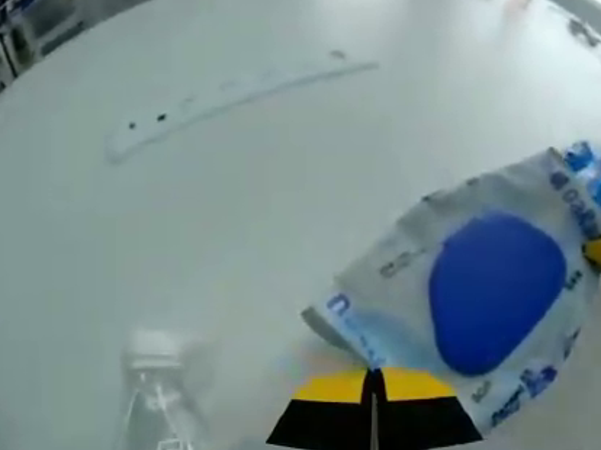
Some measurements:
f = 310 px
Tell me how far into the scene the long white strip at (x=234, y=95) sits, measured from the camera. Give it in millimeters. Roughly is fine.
Approx. 274 mm.
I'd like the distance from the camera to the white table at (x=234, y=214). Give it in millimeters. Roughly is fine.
Approx. 203 mm.
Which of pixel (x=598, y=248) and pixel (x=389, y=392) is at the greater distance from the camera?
Pixel (x=598, y=248).
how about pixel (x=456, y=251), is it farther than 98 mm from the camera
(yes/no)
Yes.
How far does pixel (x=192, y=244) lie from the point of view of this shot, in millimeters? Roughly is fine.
Approx. 193 mm.
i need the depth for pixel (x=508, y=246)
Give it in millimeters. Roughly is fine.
Approx. 150 mm.
